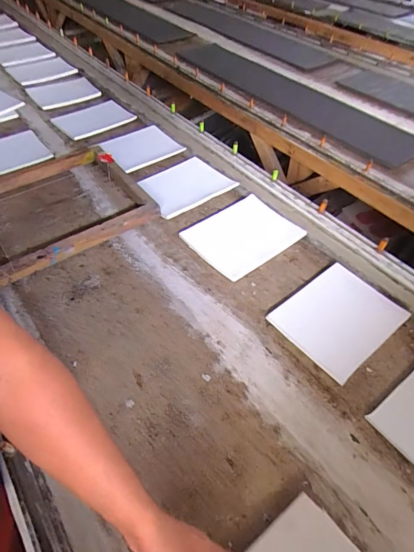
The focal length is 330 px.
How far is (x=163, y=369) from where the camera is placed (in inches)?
26.36

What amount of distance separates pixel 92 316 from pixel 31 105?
976 millimetres

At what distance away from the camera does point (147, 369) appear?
0.669 m

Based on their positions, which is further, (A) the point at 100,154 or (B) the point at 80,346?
(A) the point at 100,154

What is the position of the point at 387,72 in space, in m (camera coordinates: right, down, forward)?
(0.857, -0.966, 1.588)

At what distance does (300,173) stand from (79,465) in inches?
49.89

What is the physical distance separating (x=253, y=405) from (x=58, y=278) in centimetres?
52.8

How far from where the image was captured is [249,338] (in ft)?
2.355

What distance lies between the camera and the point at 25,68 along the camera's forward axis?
1462mm

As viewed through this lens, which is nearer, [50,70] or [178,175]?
[178,175]

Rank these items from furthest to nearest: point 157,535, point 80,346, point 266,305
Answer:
point 266,305 > point 80,346 > point 157,535

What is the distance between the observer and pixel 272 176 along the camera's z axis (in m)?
1.007

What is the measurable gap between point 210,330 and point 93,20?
79.42 inches

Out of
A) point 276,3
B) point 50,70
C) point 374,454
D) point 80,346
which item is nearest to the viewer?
point 374,454

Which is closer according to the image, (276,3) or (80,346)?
(80,346)

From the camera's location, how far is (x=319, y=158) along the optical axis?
1228 millimetres

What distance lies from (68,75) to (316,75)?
3.669ft

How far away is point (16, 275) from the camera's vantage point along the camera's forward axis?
0.765 m

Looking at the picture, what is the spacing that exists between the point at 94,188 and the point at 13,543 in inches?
32.92

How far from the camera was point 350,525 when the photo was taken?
51.3cm

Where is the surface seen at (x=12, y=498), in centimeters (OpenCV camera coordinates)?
(-30.0, 34.4, 51.7)

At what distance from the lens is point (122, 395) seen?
636 millimetres

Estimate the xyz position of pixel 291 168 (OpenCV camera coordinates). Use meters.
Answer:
(0.347, -0.439, 1.366)
